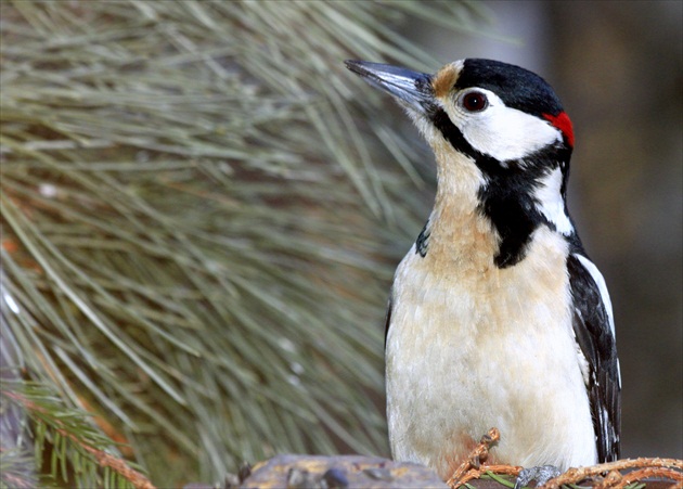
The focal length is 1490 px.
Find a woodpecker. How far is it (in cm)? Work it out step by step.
Pixel: (495, 283)
Edges: (473, 59), (518, 481)
Size in the image = √((518 − 473)² + (481 − 59)²) = 424 px
Physical size ≈ 13.5 cm
Distance = focal length × physical size ÷ size in the image = 1490 × 13.5 ÷ 424 = 47.4 cm
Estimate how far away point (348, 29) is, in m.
0.452
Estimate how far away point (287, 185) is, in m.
0.483
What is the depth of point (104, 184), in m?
0.439
